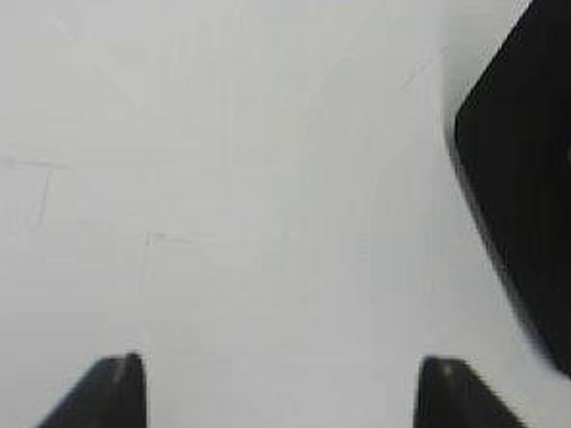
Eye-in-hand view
Prompt: What's the range from the camera to the spot at [99, 307]?
[1] 36.5 cm [2] 68.0 cm
Response: 1

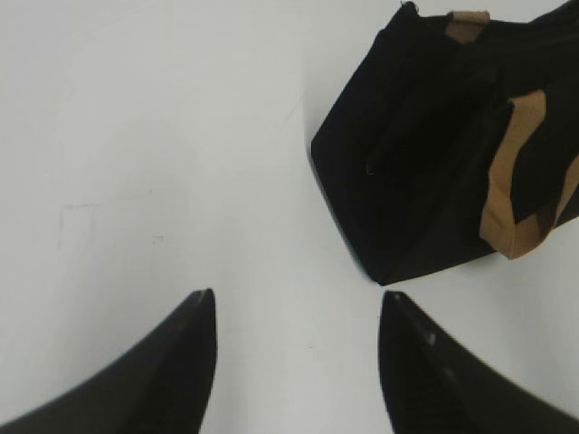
Prompt: What's the range from the camera to the spot at [539, 357]?
[1] 36.8 cm [2] 21.2 cm
Response: 1

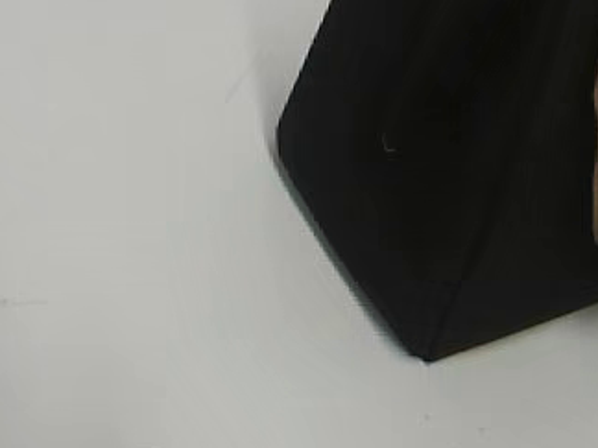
Prompt: What's the range from the camera to the spot at [586, 251]?
[1] 61.9 cm [2] 38.3 cm
Response: 2

